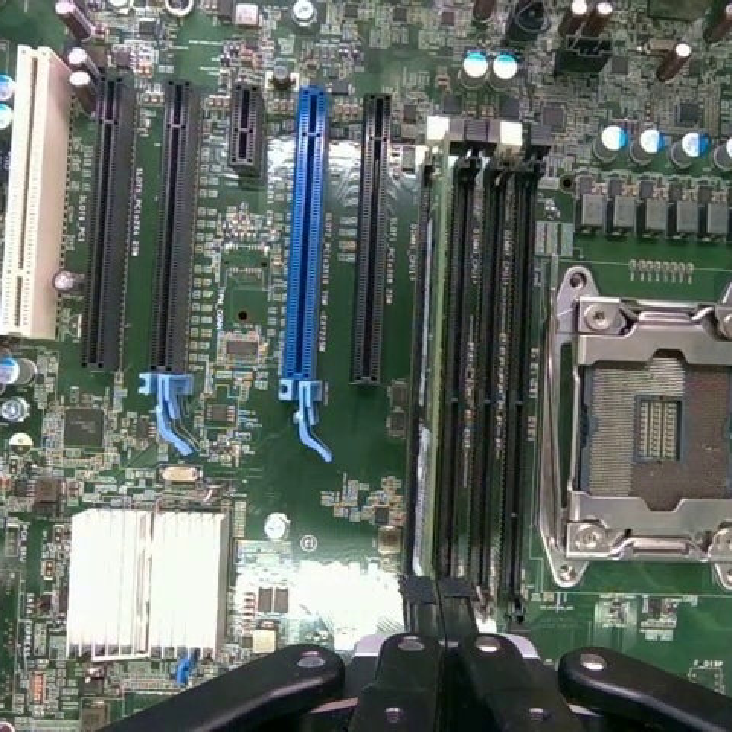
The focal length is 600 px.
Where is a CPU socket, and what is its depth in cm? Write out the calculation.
Location: (664, 418)
Edges: (662, 560), (667, 303)
Size in the image = √((667 − 662)² + (560 − 303)²) = 257 px
Actual size ≈ 8.4 cm
Depth = focal length × actual size ÷ size in the image = 600 × 8.4 ÷ 257 = 19.6 cm
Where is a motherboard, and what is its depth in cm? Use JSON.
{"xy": [224, 505], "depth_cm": 19.0}
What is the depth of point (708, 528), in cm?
19.3
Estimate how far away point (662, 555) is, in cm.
19.3
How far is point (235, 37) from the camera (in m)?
0.195
